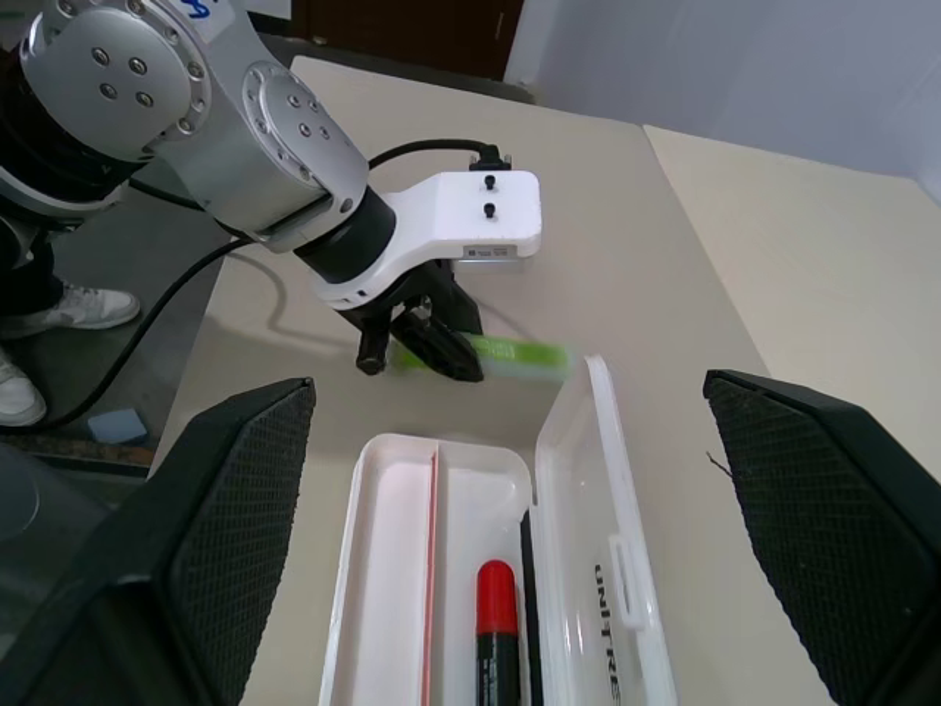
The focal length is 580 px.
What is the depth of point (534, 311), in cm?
41.1
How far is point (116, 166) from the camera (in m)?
0.226
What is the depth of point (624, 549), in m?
0.174
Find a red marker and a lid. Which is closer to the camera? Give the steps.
Red marker: at (497, 631), depth ≈ 23.4 cm
Lid: at (603, 643), depth ≈ 20.1 cm
Comparison: 20.1 < 23.4
Closer to the camera: lid
